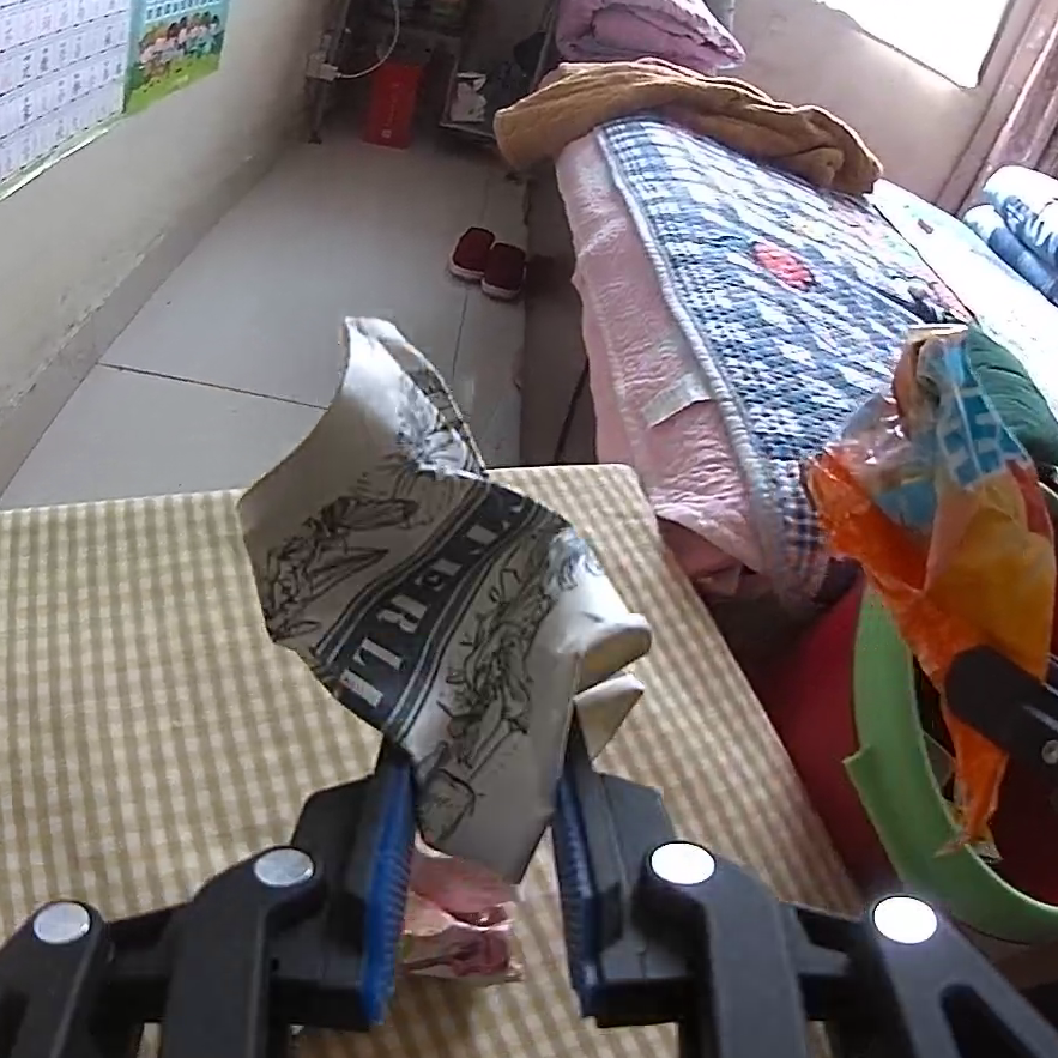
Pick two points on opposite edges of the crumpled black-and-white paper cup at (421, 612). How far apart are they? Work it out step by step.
Real span ~ 4.5 cm
Edges: (330, 693), (544, 504)
Span in the image = sqrt((544 - 330)**2 + (693 - 504)**2) = 286 px
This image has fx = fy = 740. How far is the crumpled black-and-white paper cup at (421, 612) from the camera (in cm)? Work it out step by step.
Depth = focal length * real span / span in the image = 740 * 4.5 / 286 = 11.6 cm
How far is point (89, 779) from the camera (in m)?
0.25
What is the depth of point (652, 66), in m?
1.18
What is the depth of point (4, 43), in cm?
55.0
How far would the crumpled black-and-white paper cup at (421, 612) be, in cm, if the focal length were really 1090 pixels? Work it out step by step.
Depth = focal length * real span / span in the image = 1090 * 4.5 / 286 = 17.2 cm
